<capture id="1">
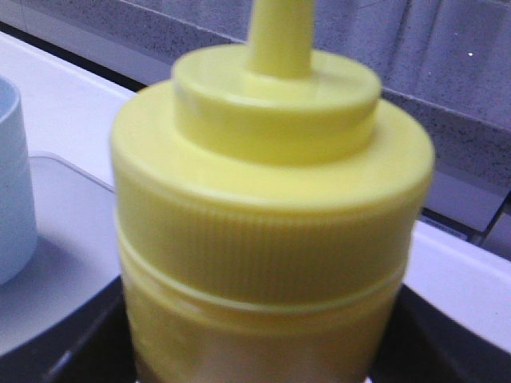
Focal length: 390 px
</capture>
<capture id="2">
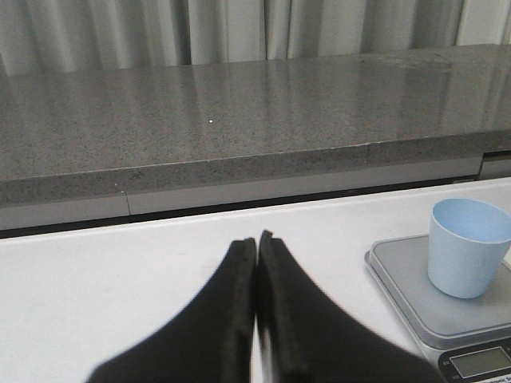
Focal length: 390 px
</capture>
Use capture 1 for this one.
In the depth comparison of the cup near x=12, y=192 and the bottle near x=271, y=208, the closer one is the bottle.
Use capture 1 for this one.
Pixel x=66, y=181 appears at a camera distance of 10 inches.
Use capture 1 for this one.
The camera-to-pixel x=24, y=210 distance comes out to 7 inches.
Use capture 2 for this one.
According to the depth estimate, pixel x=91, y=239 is 22 inches from the camera.
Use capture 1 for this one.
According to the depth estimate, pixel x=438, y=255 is 12 inches from the camera.
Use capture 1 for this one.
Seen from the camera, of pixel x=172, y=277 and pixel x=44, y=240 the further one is pixel x=44, y=240.
